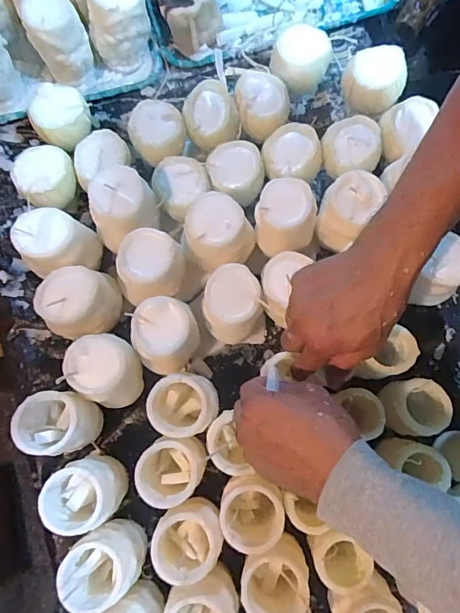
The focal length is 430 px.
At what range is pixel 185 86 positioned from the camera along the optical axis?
0.591 meters

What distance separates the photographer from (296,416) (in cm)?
32.6

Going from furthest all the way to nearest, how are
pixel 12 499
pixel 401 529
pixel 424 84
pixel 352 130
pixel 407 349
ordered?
pixel 12 499 → pixel 424 84 → pixel 352 130 → pixel 407 349 → pixel 401 529

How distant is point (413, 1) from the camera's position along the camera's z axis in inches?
36.98

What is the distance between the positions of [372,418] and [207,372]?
199 millimetres

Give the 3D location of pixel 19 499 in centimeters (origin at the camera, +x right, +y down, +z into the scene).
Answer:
(-59.5, 54.5, 122.4)

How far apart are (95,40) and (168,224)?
25.4 cm

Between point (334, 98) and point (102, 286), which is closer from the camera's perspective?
point (102, 286)

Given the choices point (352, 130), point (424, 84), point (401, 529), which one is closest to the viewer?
point (401, 529)

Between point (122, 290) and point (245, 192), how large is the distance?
18.4 centimetres

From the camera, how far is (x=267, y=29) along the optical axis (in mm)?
590

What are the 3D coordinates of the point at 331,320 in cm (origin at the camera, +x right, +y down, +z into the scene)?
(8.2, 1.1, 34.5)

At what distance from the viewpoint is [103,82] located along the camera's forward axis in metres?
0.596

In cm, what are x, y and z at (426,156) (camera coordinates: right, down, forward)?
(15.4, -11.7, 33.5)

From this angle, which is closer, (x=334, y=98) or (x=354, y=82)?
(x=354, y=82)

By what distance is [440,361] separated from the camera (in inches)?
20.38

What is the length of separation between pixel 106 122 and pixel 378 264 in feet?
1.470

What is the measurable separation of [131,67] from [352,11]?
0.319 metres

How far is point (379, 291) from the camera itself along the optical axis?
33.8cm

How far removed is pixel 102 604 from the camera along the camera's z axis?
38.6 cm

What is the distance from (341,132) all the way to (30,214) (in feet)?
1.195

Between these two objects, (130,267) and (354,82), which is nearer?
(130,267)

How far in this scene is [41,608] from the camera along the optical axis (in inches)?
45.72
